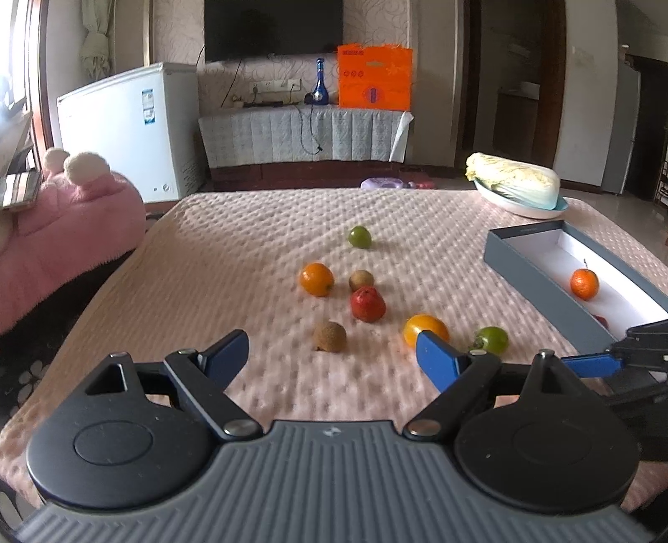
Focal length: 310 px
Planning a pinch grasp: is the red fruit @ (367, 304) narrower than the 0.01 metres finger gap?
No.

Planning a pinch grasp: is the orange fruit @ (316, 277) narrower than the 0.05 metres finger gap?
Yes.

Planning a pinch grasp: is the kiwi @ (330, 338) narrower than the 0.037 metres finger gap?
Yes.

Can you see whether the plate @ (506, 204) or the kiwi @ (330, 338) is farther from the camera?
The plate.

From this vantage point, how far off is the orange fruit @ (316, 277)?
Around 29.9 centimetres.

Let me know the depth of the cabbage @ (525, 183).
Around 48.2 centimetres.

